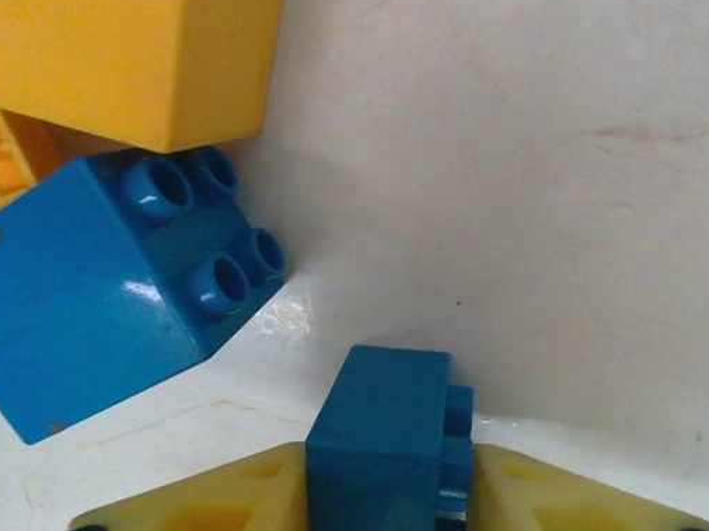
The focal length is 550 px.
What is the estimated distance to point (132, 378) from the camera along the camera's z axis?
0.266ft

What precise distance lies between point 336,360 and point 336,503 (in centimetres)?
3.3

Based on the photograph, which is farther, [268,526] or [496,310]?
[496,310]

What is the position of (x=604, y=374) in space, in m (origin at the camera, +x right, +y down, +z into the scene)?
(0.046, 0.020, 0.098)

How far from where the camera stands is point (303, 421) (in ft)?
0.38

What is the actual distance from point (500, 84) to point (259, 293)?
5.2 cm

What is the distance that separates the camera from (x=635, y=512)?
0.216ft

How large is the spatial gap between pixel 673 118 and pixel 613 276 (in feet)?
0.09

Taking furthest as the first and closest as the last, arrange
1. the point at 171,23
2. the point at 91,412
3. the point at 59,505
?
the point at 59,505 > the point at 91,412 > the point at 171,23

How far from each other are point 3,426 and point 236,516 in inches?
3.56

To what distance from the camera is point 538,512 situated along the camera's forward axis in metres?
0.07

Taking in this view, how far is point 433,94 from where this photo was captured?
0.09 m

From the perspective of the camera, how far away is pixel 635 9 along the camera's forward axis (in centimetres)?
8.0

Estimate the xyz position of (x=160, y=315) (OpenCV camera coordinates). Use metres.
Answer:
(-0.026, 0.007, 0.077)

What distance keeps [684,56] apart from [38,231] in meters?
0.10

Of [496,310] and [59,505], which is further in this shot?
[59,505]

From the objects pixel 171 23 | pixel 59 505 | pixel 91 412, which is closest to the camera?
pixel 171 23

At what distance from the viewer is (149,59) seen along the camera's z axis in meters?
0.07

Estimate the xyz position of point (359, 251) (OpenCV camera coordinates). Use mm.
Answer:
(1, -3, 101)

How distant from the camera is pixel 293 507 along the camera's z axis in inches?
2.84

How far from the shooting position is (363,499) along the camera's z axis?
0.08 m

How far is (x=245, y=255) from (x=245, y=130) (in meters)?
0.02

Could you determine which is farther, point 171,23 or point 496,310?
point 496,310
